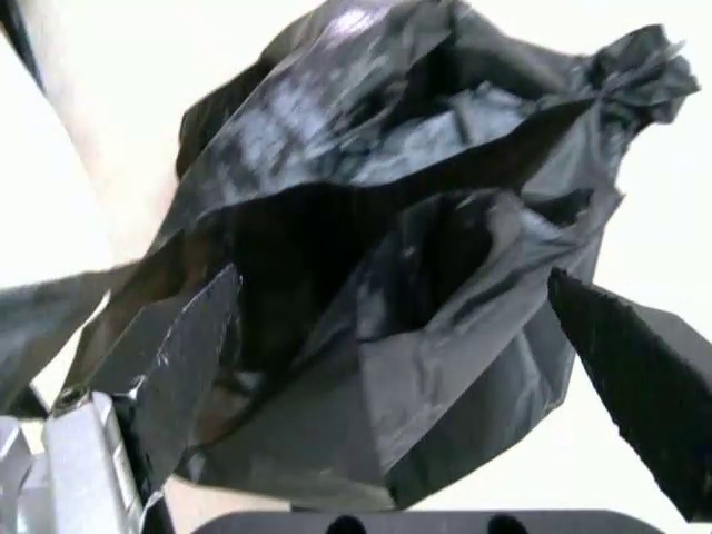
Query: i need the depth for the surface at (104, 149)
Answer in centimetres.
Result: about 41.8 cm
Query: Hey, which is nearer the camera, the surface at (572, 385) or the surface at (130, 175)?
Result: the surface at (572, 385)
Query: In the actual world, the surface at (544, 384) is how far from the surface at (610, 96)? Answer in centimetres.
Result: about 17.5 cm
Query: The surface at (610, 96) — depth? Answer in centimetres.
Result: about 27.0 cm
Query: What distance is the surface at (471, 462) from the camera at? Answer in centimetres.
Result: about 29.7 cm
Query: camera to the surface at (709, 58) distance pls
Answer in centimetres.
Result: about 27.7 cm
